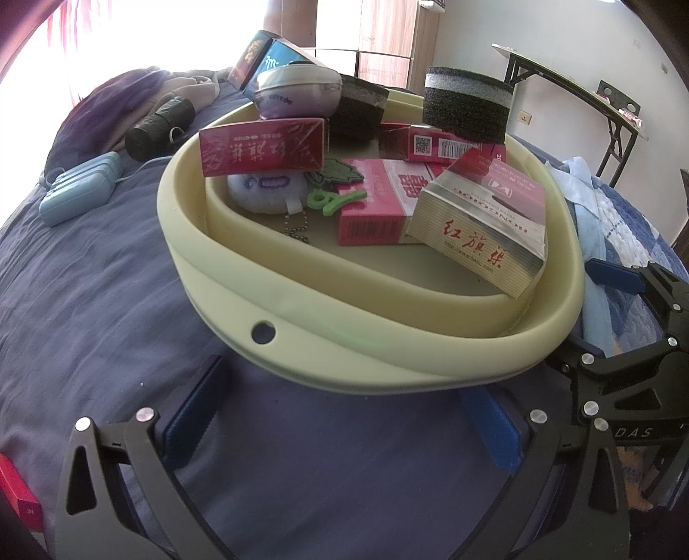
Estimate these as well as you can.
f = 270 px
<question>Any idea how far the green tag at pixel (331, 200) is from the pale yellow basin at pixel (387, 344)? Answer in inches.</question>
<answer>Approx. 3.2 inches</answer>
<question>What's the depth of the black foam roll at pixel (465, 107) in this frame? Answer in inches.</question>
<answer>Approx. 4.7 inches</answer>
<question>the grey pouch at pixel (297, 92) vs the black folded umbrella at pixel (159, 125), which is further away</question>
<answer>The black folded umbrella</answer>
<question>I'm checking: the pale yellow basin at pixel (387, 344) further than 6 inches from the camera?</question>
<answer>No</answer>
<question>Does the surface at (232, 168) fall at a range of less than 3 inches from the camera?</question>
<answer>No</answer>
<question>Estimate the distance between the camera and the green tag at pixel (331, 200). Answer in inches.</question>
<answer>Approx. 4.9 inches</answer>
